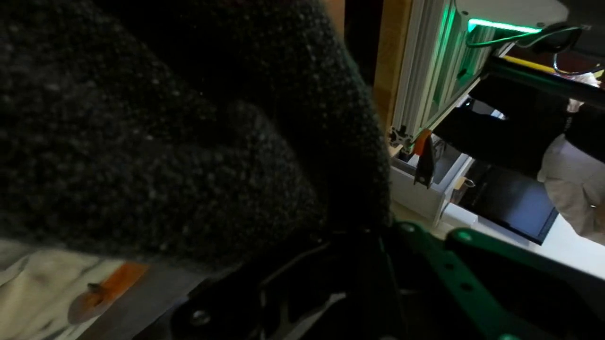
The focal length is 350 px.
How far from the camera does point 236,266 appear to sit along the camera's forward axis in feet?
0.372

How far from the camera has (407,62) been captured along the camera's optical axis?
1.399ft

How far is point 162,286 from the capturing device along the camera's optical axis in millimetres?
706

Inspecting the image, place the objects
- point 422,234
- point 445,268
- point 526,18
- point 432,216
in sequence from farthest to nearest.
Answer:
point 432,216
point 526,18
point 422,234
point 445,268

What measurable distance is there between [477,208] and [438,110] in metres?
2.092

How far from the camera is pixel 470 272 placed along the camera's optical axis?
0.095 m

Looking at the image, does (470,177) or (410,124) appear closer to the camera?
(410,124)

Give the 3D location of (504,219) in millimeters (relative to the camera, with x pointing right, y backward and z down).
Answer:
(1304, -2279, 307)

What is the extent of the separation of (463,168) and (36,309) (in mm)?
2268

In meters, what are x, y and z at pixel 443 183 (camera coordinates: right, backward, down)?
(0.848, -2.129, 0.067)

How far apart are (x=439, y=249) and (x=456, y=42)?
41.5 cm

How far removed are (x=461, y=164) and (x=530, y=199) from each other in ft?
1.862

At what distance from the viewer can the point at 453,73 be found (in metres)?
0.494

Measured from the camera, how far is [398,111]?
479 mm

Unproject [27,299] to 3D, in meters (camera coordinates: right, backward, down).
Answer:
(-0.186, -0.233, 0.085)

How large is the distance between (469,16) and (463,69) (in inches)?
6.84

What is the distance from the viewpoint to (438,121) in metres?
0.549

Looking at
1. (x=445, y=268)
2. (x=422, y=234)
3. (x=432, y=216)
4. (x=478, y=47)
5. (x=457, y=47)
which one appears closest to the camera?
(x=445, y=268)

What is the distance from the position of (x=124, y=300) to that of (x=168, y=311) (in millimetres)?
123

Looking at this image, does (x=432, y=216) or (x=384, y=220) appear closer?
(x=384, y=220)

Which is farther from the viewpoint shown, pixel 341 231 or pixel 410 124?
pixel 410 124

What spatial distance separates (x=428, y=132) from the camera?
0.510 m

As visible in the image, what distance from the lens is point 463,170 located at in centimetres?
220.4
